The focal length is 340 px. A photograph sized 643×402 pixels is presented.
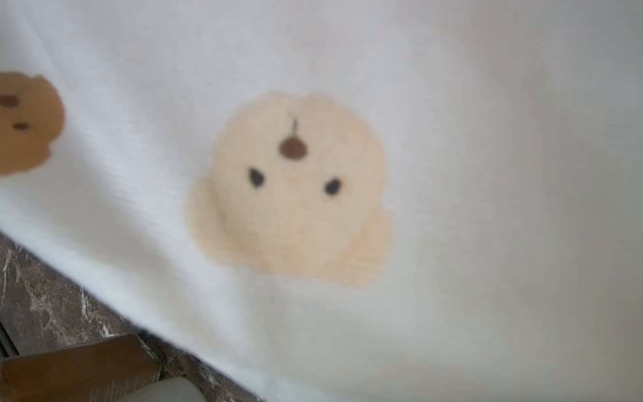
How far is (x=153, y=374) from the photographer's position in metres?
0.215

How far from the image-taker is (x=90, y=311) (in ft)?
0.905

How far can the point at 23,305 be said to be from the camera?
1.140ft

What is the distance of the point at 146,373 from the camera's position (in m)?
0.212

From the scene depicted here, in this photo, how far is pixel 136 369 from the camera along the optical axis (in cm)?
20.9

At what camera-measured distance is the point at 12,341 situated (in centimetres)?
35.5

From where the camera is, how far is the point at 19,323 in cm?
34.9
